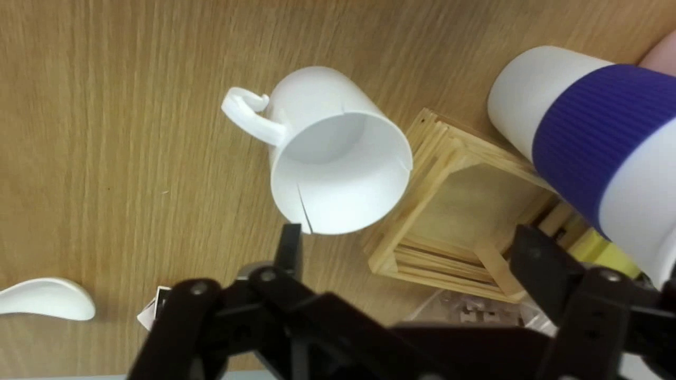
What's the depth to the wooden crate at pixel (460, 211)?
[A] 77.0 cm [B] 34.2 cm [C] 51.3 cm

B

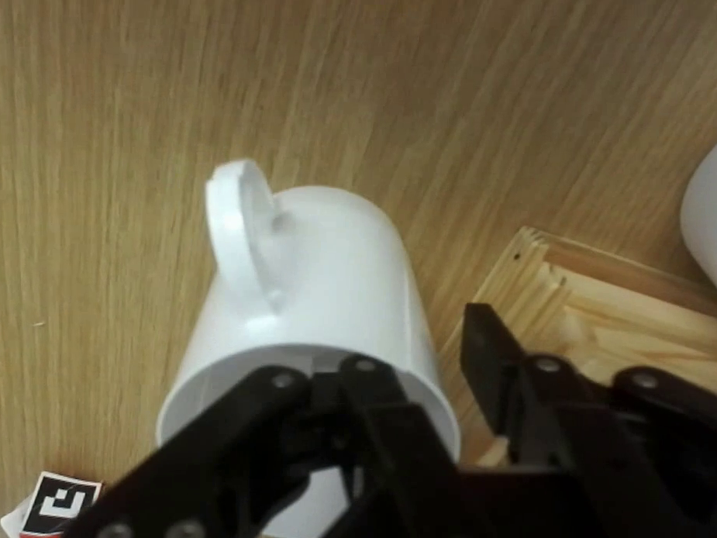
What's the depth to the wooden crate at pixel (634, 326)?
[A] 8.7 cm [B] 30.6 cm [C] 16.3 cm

C

